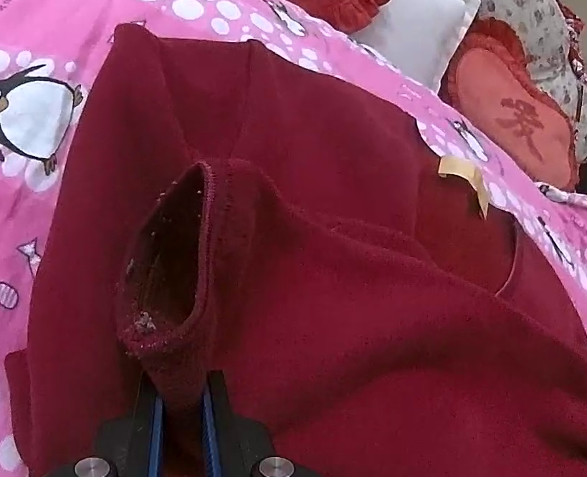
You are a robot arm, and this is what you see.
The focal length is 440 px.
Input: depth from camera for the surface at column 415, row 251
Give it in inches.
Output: Approx. 7.6 inches.
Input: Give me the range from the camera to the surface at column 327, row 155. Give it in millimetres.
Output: Approx. 194 millimetres.
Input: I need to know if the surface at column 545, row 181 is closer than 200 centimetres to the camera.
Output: Yes.
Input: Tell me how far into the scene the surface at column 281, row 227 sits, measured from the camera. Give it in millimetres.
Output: Approx. 150 millimetres.
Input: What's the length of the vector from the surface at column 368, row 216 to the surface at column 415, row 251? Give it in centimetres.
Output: Approx. 2.7 centimetres.
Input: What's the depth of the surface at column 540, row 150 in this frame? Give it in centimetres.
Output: Approx. 76.6 centimetres.
